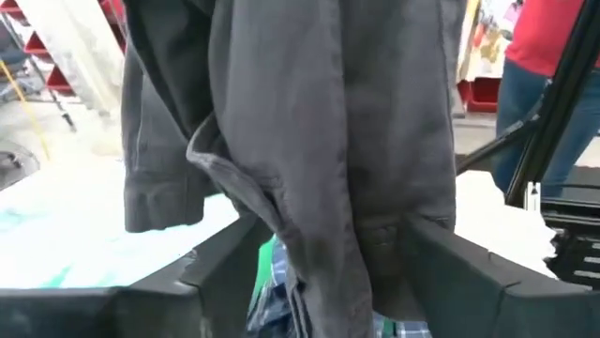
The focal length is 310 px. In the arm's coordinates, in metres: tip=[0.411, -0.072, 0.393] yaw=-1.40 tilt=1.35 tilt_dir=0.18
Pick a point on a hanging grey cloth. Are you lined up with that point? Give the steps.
Hanging grey cloth: at (329, 141)
Spot straight below the gripper: (330, 225)
Offset right in the image: about 0.000 m
Offset up in the image: about 0.003 m
Image right, in the arm's axes = (cos(yaw), sin(yaw)) = (cos(-1.40), sin(-1.40)) = (0.170, -0.985)
Image up, in the arm's axes = (-sin(yaw), cos(yaw)) = (0.985, 0.170)
Move = offset right * image right + offset up * image up = 0.000 * (0.170, -0.985) + 0.003 * (0.985, 0.170) = (0.003, 0.001) m
New position = tip + move = (0.411, -0.072) + (0.003, 0.001) = (0.414, -0.071) m
Distance to move = sqrt(0.003^2 + 0.001^2) = 0.003 m
Lined up (within 0.02 m)? 0.003 < 0.02, so yes
